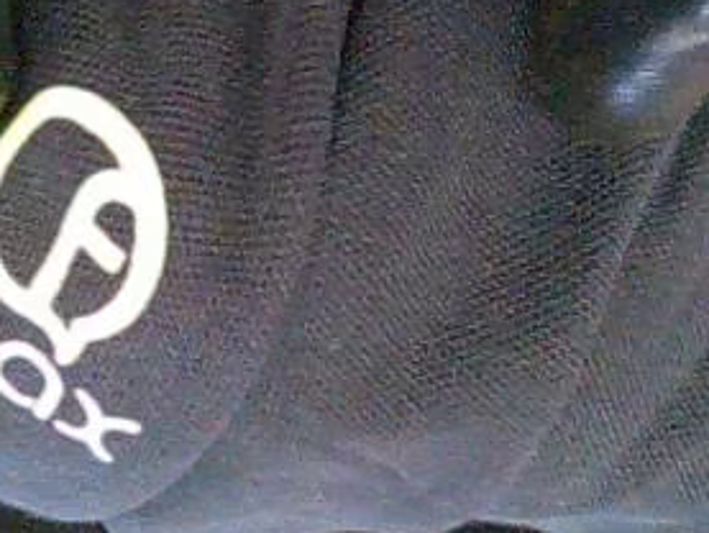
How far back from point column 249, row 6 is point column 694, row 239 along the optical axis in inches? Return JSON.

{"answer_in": 0.9}

